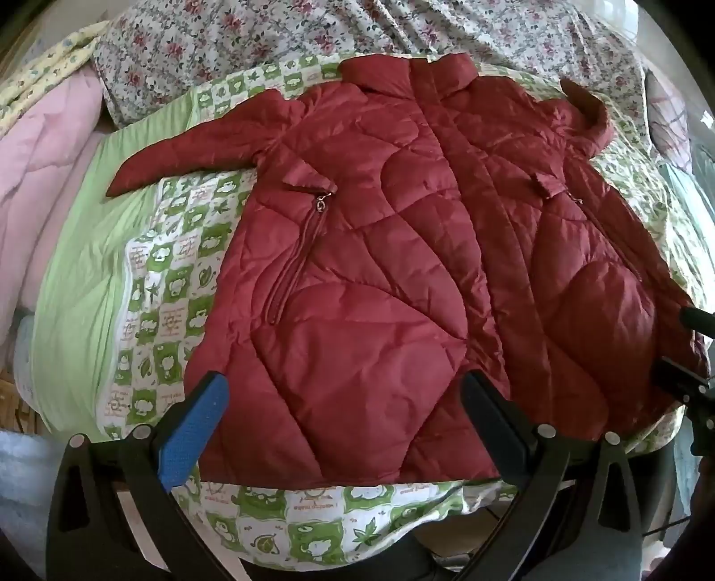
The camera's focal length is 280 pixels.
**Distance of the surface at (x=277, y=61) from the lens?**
The range from the camera to the surface at (x=277, y=61) is 42.4 centimetres.

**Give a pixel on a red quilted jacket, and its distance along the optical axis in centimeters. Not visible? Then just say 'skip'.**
(x=384, y=267), 22.4 centimetres

